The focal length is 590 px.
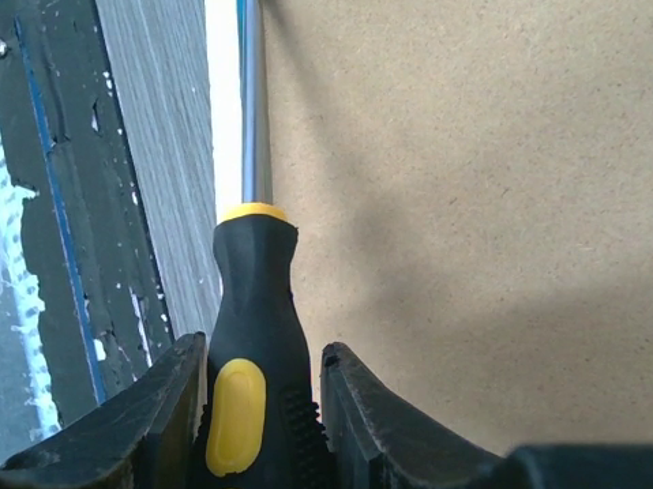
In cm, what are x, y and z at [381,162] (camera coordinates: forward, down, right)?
(17.6, -2.4, 1.5)

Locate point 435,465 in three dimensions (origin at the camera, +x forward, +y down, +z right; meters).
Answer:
(0.073, 0.027, 0.013)

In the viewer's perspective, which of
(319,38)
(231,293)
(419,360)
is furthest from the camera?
(319,38)

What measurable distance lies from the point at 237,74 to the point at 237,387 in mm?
101

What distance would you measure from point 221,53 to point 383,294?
8.8 centimetres

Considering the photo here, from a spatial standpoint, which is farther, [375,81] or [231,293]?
[375,81]

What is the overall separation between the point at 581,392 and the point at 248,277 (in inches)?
3.30

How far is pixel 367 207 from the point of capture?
0.178 m

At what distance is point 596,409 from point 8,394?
320 mm

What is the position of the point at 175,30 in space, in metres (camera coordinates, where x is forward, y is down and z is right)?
(0.241, -0.087, -0.062)

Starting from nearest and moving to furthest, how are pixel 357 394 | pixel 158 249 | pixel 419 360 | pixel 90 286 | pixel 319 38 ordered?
pixel 357 394, pixel 419 360, pixel 319 38, pixel 158 249, pixel 90 286

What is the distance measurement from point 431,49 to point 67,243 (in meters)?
0.208

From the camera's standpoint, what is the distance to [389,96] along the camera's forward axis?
0.572 ft

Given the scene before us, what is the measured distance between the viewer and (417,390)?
0.168m

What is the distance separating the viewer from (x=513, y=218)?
0.501ft

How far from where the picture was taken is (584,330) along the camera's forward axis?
14.3cm

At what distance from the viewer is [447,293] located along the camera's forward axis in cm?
16.3

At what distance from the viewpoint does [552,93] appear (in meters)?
0.148

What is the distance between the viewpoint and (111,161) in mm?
268

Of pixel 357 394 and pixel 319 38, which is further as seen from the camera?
pixel 319 38

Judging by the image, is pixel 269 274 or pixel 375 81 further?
pixel 375 81

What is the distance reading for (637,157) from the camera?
0.137 m

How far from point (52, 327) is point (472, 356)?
233mm
